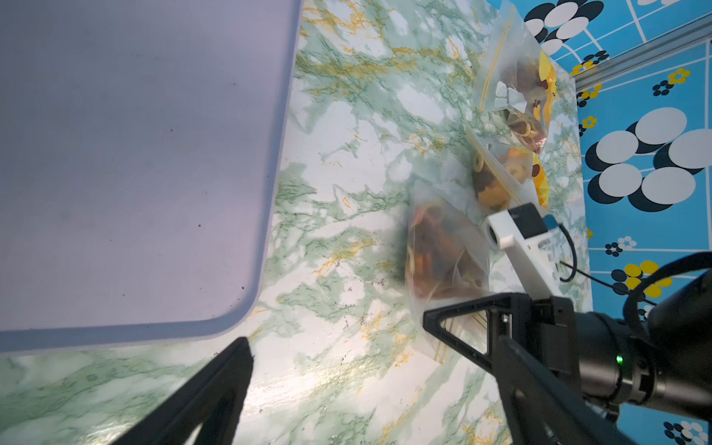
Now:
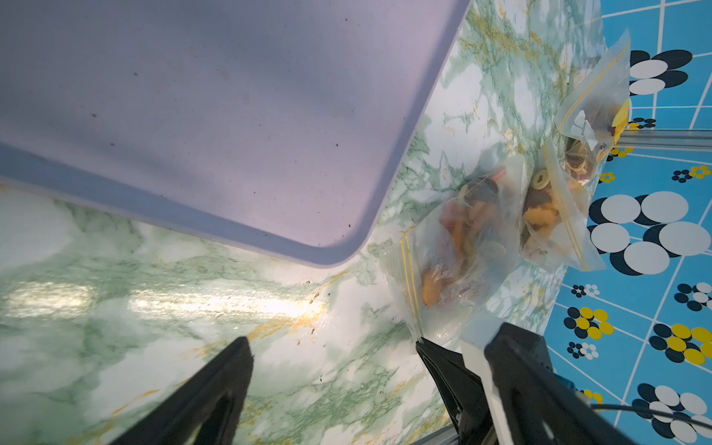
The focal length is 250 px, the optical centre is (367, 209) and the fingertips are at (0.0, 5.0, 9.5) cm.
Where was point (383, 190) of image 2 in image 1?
[262, 244]
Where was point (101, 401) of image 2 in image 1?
out of view
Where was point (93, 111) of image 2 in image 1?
out of view
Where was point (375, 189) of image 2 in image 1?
[257, 246]
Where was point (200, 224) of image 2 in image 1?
[70, 340]
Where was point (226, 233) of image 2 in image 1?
[103, 339]
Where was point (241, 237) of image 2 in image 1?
[121, 337]
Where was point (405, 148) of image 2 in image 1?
[273, 201]
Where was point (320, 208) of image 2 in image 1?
[202, 283]
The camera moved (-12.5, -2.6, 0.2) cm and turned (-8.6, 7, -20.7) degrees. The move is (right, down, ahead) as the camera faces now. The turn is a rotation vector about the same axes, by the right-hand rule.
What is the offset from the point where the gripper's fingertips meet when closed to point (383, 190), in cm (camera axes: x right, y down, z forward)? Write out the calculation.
In image 1: (262, 244)
Lens distortion: small
Corrected for the turn = (262, 244) rotated by (8.6, -7, 20.7) degrees = (225, 160)
Shift in x = 225 - 383 = -158 px
Pixels from centre = 225 - 367 = -142 px
Depth = (focal length * move right - pixels from centre * move ahead) / shift = (250 * (-12.5) - (-142) * 0.2) / (-158) = (-3125 - (-28.4)) / (-158) = -3096.6 / (-158) = 19.6 cm
Right of the camera = (x - centre x) * depth / focal length = (383 - 367) * 19.6 / 250 = 1.3 cm
Down from the camera = (y - centre y) * depth / focal length = (190 - 209) * 19.6 / 250 = -1.5 cm
Offset = (right, down, depth) - fingertips = (1.3, -1.5, 19.6) - (0.0, 5.0, 9.5) = (1.3, -6.5, 10.1) cm
Between the fingers? no
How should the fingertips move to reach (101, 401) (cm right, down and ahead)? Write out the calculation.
In image 1: out of view, so can't triangulate
Depth by eye: about 13.3 cm
Right of the camera: about -14.2 cm
Down from the camera: about 9.6 cm
Offset = (right, down, depth) - fingertips = (-14.2, 9.6, 13.3) - (0.0, 5.0, 9.5) = (-14.2, 4.6, 3.8) cm
Between the fingers? no
